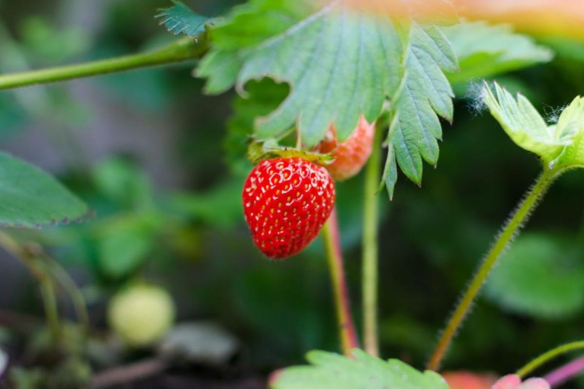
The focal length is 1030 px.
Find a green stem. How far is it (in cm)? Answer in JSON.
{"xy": [370, 246], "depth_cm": 29.7}
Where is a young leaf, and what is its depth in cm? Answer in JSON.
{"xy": [422, 101], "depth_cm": 22.2}
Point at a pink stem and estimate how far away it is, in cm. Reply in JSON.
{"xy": [339, 285], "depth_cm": 28.5}
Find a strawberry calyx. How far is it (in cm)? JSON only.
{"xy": [283, 151], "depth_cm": 24.4}
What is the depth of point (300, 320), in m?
0.415
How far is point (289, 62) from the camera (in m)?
0.226
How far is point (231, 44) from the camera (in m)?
0.246
